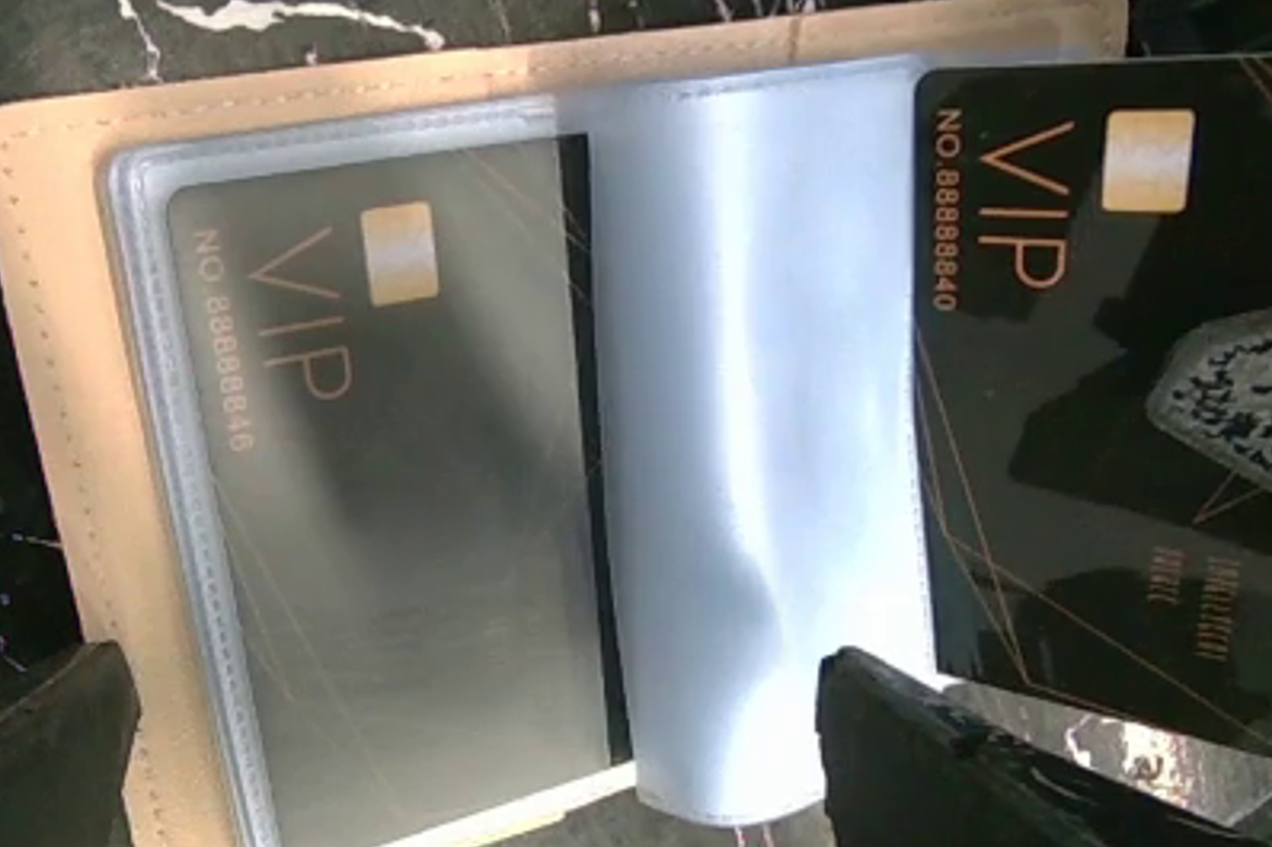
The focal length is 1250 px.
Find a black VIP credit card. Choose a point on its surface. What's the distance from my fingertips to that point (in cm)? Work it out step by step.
Where the fingertips would meet: pixel (464, 675), depth: about 14.9 cm
Black VIP credit card: pixel (1104, 206), depth: about 14.0 cm
Forward = object depth - fingertip depth = 14.0 - 14.9 = -0.9 cm
Right of the fingertips: about 7.3 cm
Down from the fingertips: about -5.4 cm
Total distance = sqrt(forward^2 + right^2 + down^2) = sqrt((-0.9)^2 + 7.3^2 + (-5.4)^2) = 9.1 cm
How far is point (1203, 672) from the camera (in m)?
0.15
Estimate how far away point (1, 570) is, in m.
0.15
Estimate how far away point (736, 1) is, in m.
0.16
